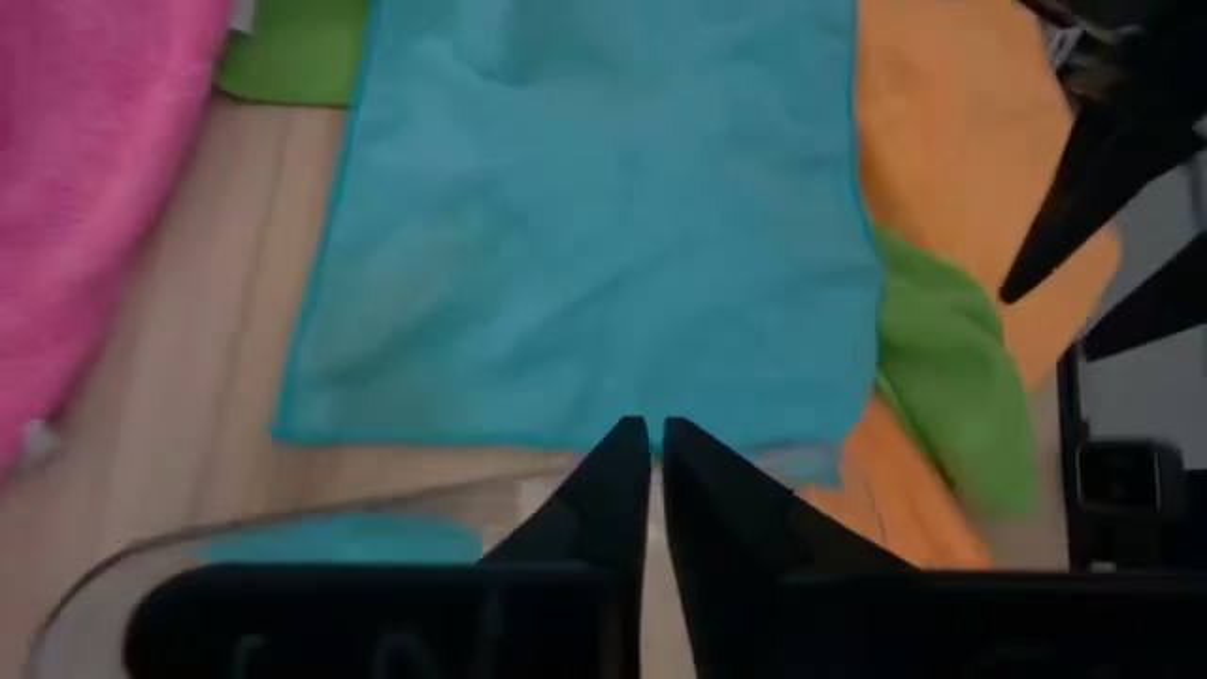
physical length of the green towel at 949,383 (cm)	16.4
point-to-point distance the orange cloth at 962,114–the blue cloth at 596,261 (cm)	31.4
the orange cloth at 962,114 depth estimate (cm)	41.8
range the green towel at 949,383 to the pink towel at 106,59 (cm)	41.8
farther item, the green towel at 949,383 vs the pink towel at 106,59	green towel
